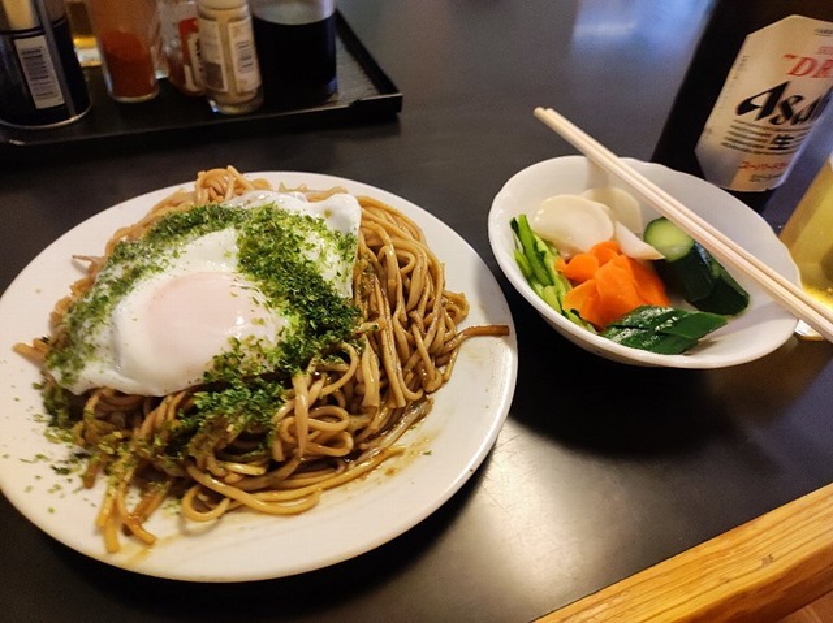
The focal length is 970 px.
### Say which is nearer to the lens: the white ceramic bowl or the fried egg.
fried egg

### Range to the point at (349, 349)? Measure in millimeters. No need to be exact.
437

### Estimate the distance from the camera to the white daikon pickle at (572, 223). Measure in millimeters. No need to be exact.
491

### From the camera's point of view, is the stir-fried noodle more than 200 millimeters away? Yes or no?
Yes

